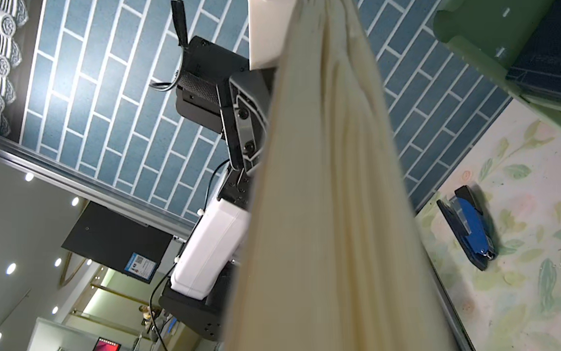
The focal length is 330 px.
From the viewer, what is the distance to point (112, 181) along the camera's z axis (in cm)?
78.5

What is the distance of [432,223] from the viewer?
670mm

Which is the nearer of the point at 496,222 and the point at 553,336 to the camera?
the point at 553,336

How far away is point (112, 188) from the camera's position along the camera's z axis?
795mm

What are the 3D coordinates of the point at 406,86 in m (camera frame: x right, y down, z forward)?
(0.258, -0.167, 0.658)

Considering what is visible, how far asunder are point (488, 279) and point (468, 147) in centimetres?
31.2

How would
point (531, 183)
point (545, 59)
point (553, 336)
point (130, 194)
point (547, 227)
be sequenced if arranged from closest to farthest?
point (545, 59), point (553, 336), point (547, 227), point (531, 183), point (130, 194)

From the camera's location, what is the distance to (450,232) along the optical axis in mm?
613

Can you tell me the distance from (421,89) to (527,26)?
17.58 inches

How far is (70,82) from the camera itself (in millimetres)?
684

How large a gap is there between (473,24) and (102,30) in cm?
63.3

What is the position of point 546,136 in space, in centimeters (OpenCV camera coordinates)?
(42.8, -6.0, 50.6)

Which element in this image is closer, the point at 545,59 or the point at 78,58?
the point at 545,59

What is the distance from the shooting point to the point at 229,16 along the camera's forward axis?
61.3 centimetres

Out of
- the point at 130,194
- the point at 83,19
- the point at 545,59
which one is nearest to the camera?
the point at 545,59

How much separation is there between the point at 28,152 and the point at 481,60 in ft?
2.821

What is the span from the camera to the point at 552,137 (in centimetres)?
49.6

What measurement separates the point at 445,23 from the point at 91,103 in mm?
686

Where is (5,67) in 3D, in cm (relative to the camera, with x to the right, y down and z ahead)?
(-52.1, -19.3, 67.6)

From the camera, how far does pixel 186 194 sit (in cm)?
79.4

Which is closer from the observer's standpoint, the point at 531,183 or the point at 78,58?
the point at 531,183

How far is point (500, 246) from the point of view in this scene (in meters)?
0.505

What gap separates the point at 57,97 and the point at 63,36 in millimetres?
119
